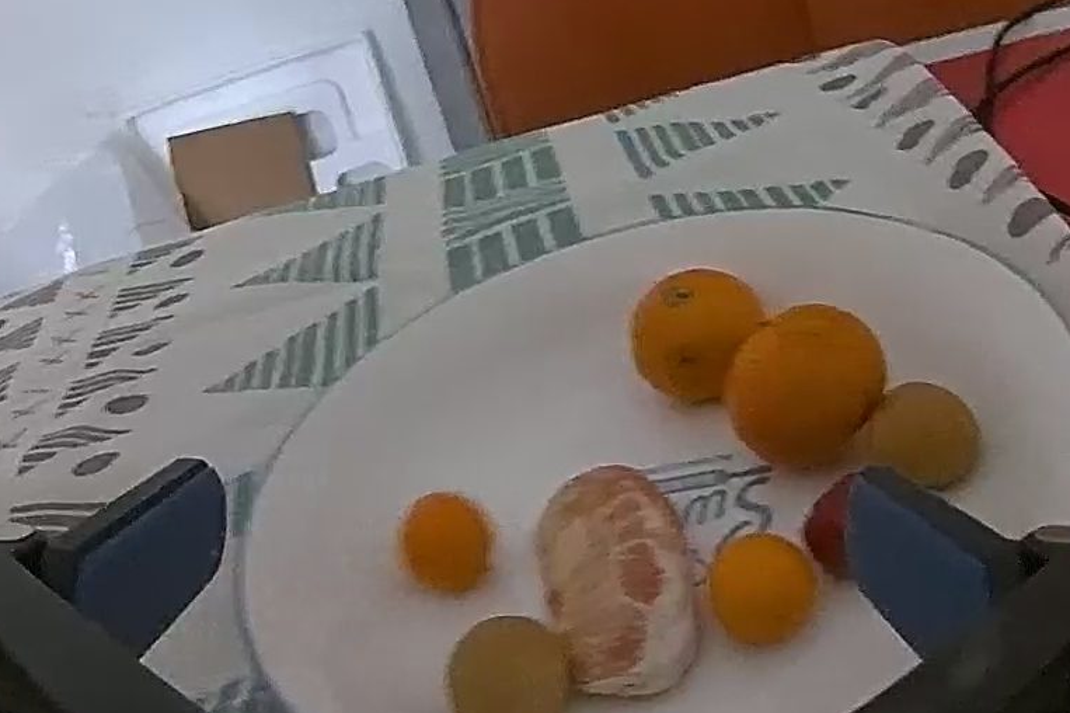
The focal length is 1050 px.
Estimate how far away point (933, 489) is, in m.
0.224
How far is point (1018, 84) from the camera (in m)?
0.433
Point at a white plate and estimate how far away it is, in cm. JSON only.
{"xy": [511, 388], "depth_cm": 30.2}
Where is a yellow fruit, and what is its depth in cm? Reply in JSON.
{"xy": [690, 324], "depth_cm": 27.9}
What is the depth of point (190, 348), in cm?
42.4
